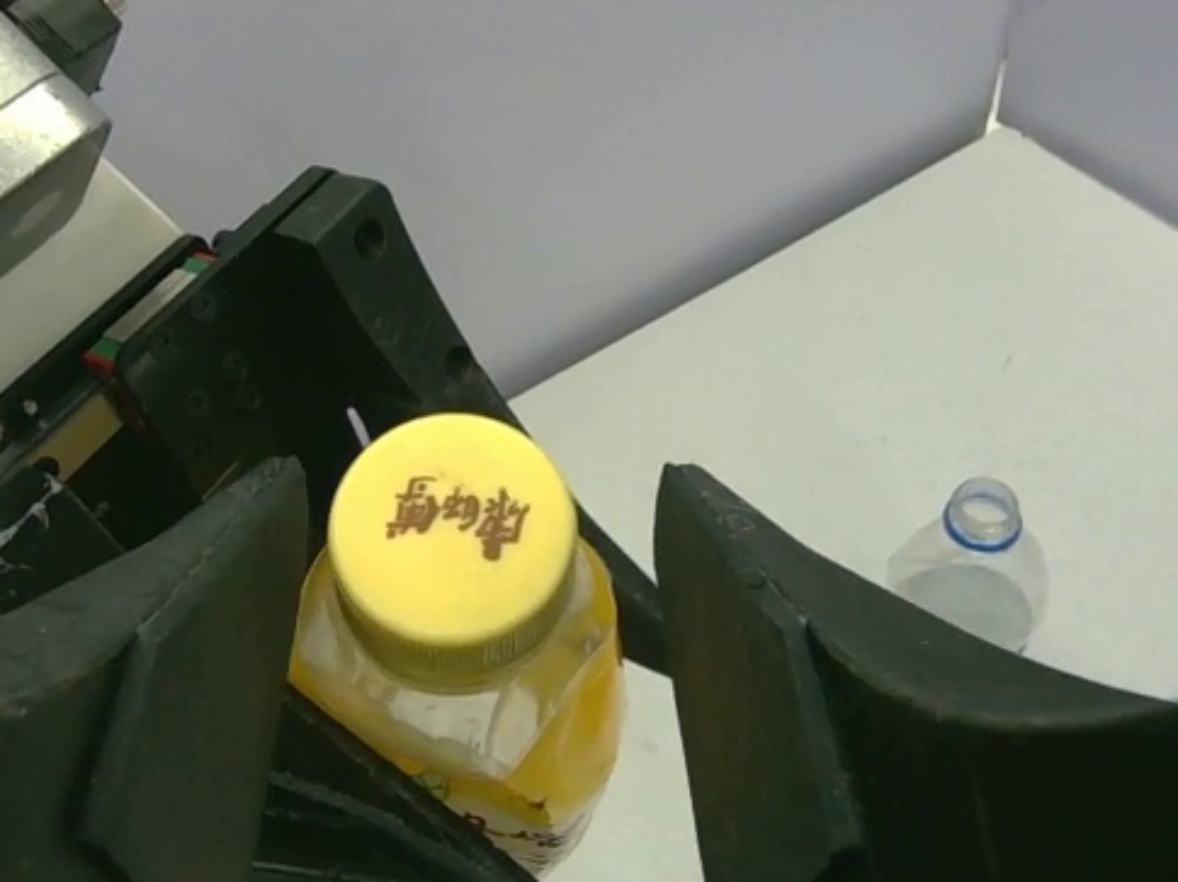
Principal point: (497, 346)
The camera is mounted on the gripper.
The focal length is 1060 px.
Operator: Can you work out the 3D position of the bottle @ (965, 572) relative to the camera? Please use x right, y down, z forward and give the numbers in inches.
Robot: (7.9, 3.8, 17.8)
